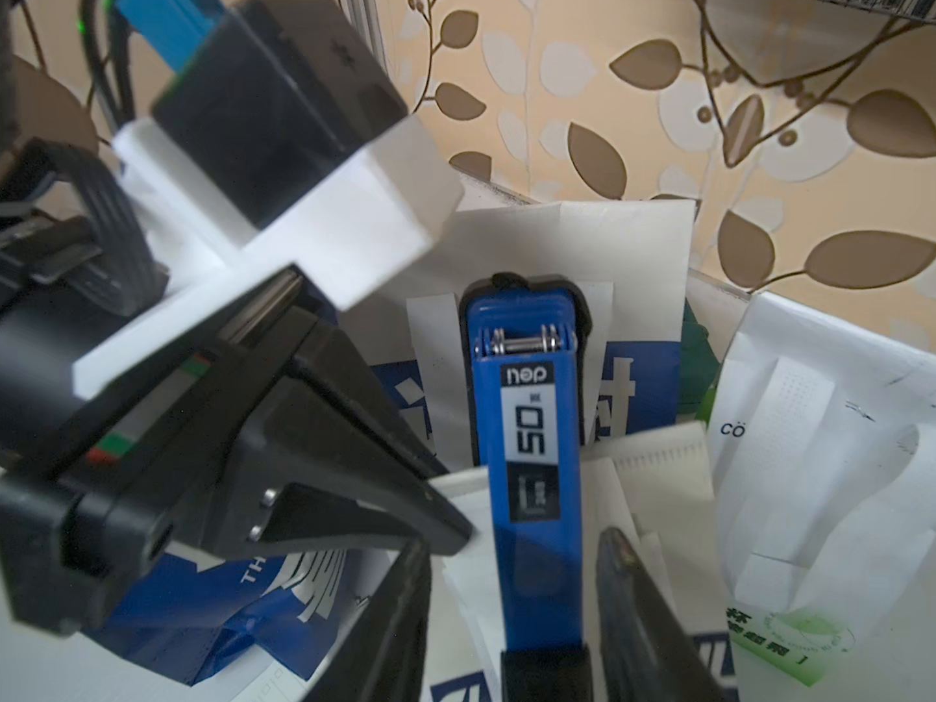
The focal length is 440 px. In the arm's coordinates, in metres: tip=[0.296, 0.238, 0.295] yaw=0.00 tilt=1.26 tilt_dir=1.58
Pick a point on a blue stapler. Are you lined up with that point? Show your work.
Blue stapler: at (535, 445)
Spot straight below the gripper: (509, 580)
Error right in the picture ≈ 0.007 m
Error up in the picture ≈ 0.020 m
Picture right, in the arm's axes = (cos(yaw), sin(yaw)) = (cos(0.00), sin(0.00)) = (1.000, 0.000)
Picture up, in the arm's axes = (-sin(yaw), cos(yaw)) = (0.000, 1.000)
Move = error right × picture right + error up × picture up = 0.007 × (1.000, 0.000) + 0.020 × (0.000, 1.000) = (0.007, 0.020) m
Target = tip + move = (0.296, 0.238) + (0.007, 0.020) = (0.303, 0.258) m
Distance to move = √(0.007² + 0.020²) = 0.021 m
Lined up (within 0.02 m)? 0.021 ≥ 0.02, so no
